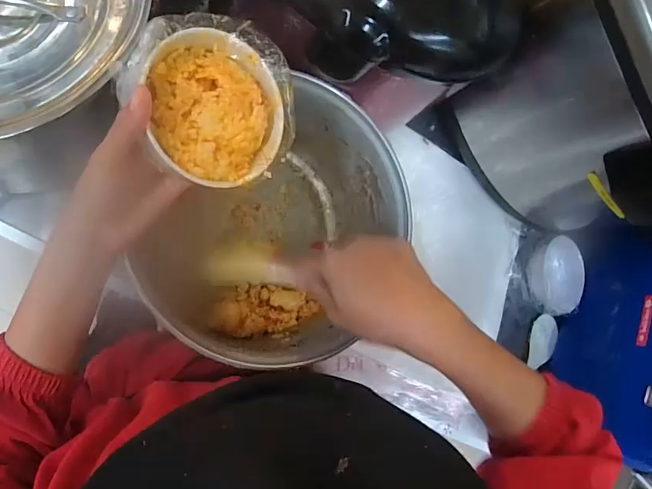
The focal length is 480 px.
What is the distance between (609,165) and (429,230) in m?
0.25

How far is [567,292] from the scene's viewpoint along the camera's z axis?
2.055ft

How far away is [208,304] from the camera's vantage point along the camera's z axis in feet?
1.40

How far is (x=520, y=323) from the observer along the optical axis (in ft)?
2.10

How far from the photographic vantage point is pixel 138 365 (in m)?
0.39

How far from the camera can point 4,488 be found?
22.9cm

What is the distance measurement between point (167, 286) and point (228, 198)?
11.9 centimetres

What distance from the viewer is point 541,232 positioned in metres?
0.63

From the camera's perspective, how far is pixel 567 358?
2.071ft

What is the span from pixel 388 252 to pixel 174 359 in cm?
20.0

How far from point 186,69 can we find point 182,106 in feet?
0.09

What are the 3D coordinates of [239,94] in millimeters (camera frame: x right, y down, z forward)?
(-49, -91, 281)

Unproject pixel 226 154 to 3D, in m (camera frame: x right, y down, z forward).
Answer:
(-0.059, -0.055, 0.284)

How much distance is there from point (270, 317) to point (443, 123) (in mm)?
331

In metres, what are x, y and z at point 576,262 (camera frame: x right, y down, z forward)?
(0.376, 0.020, 0.642)

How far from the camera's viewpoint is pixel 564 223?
2.021 ft

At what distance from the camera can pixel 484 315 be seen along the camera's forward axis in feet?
2.00
